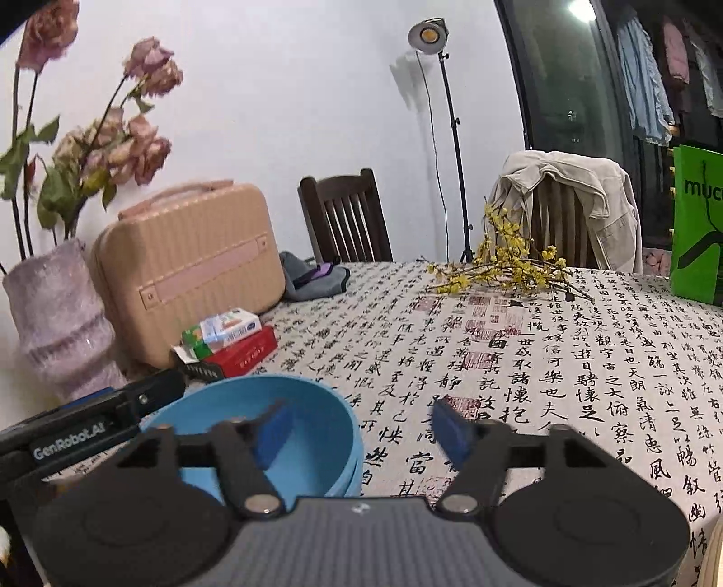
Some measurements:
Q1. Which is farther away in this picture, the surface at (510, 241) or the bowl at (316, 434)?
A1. Looking at the surface at (510, 241) and the bowl at (316, 434), the one further back is the surface at (510, 241).

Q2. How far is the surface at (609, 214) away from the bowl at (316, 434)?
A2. The Euclidean distance from the surface at (609, 214) to the bowl at (316, 434) measures 123.7 centimetres.

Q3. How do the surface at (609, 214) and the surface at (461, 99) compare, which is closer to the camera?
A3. Of the surface at (609, 214) and the surface at (461, 99), the one in front from the camera's view is the surface at (609, 214).

